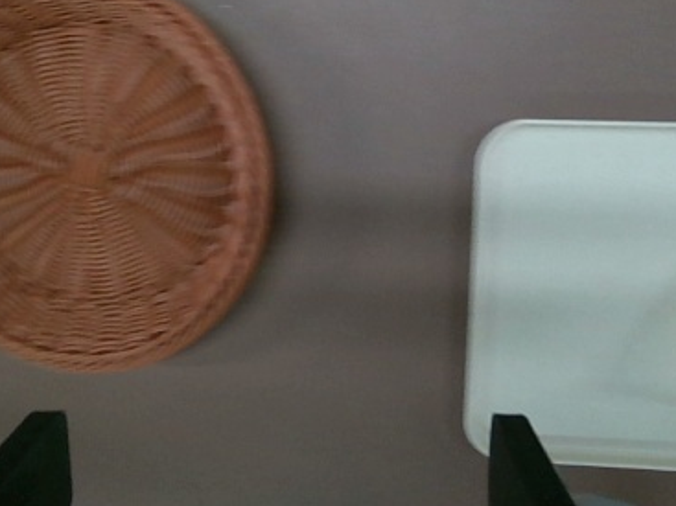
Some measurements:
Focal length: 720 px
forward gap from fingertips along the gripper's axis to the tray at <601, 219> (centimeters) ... 35.6
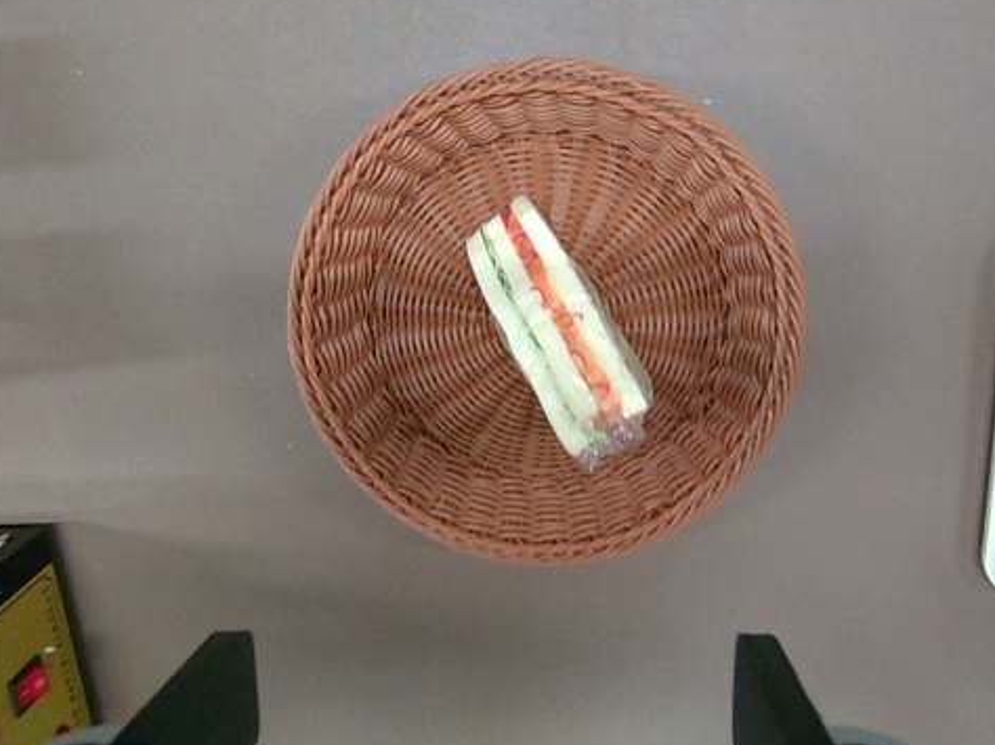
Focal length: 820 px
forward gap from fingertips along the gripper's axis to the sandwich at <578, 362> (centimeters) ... 25.7
